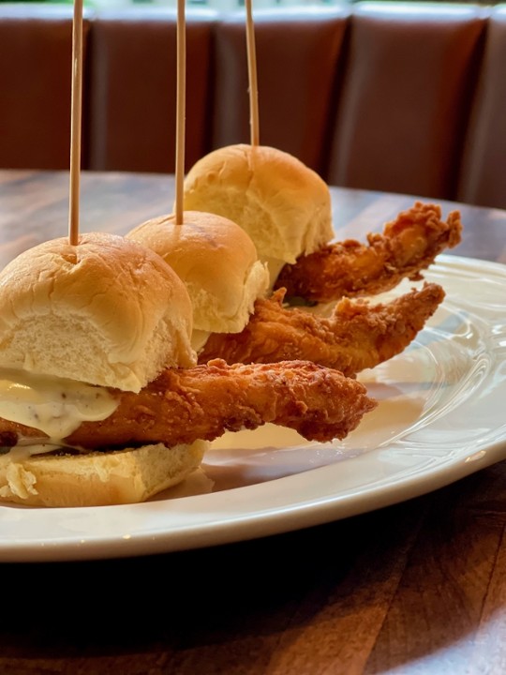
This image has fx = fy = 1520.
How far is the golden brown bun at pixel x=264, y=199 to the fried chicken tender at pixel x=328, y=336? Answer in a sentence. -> As the crow flies, the golden brown bun at pixel x=264, y=199 to the fried chicken tender at pixel x=328, y=336 is 7.4cm.
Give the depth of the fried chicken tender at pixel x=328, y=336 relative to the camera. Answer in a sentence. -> Along the camera's viewing axis, the fried chicken tender at pixel x=328, y=336 is 59.3cm out.
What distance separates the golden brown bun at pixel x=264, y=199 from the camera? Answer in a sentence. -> The golden brown bun at pixel x=264, y=199 sits 63.4cm from the camera.
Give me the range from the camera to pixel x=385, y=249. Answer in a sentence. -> Along the camera's viewing axis, pixel x=385, y=249 is 65.0cm out.
